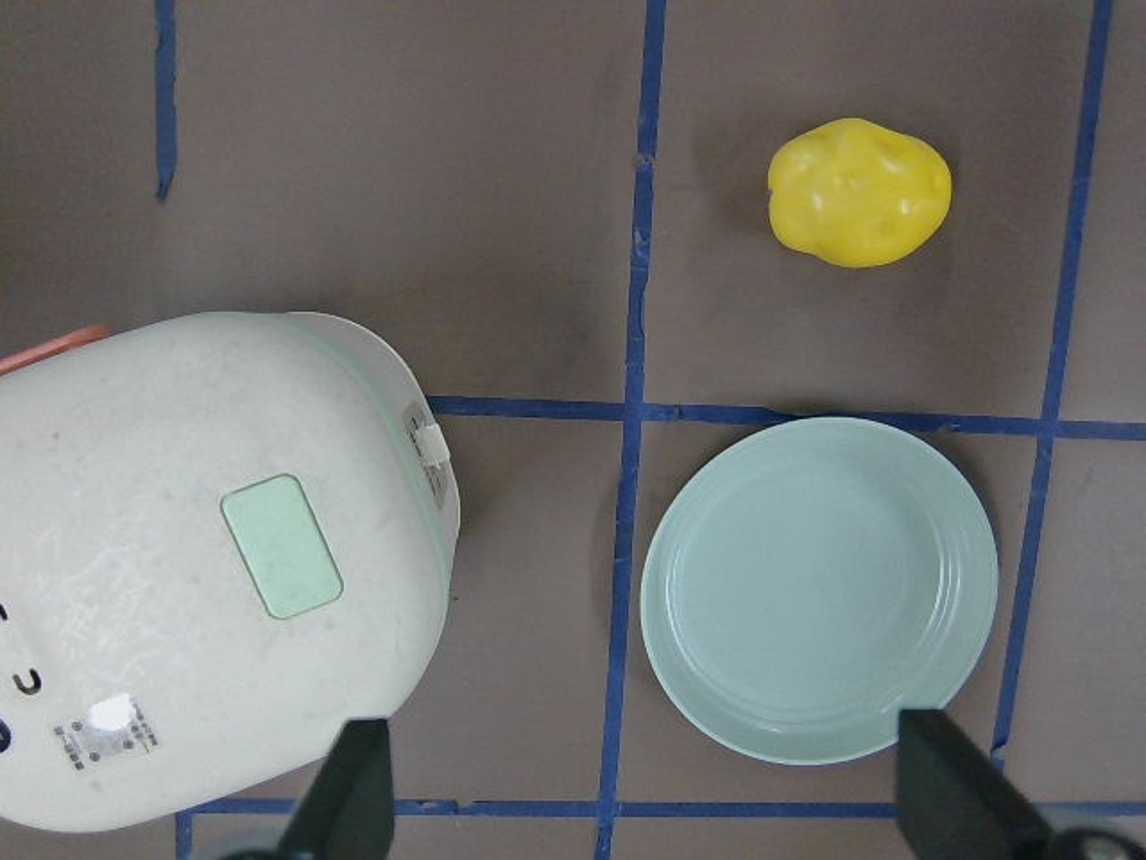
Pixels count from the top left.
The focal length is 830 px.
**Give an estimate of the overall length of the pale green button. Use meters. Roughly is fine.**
0.04 m.

